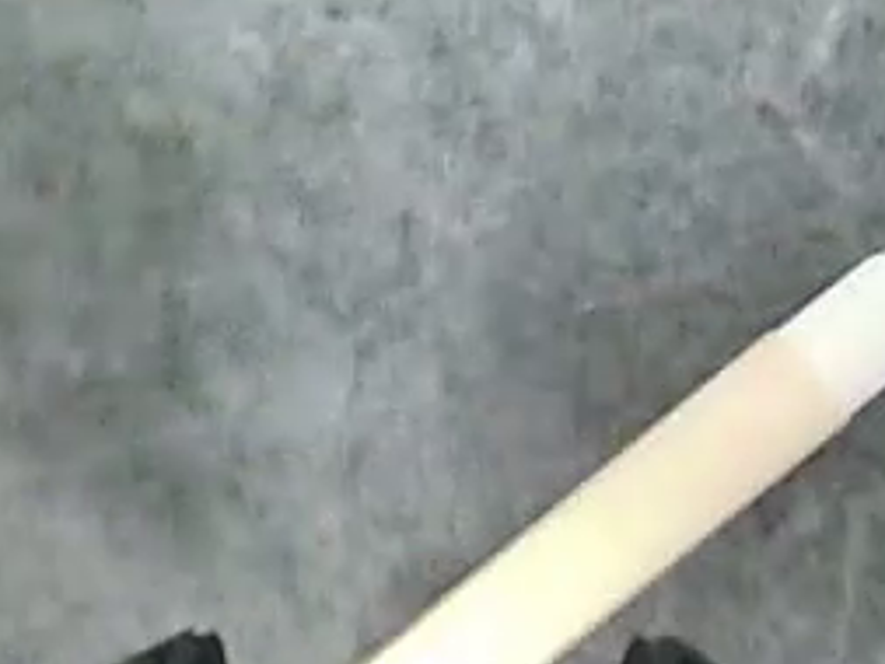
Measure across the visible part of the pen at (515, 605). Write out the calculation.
Real span: about 1.3 cm
Edge pixels: (480, 563), (558, 657)
Span in the image = sqrt((558 - 480)^2 + (657 - 563)^2) = 122 px
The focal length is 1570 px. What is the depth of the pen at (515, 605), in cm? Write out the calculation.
Depth = focal length * real span / span in the image = 1570 * 1.3 / 122 = 16.7 cm
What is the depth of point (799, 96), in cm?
16.7
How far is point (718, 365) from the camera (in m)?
0.17
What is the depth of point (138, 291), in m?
0.18
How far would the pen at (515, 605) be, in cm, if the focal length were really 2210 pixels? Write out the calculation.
Depth = focal length * real span / span in the image = 2210 * 1.3 / 122 = 23.5 cm
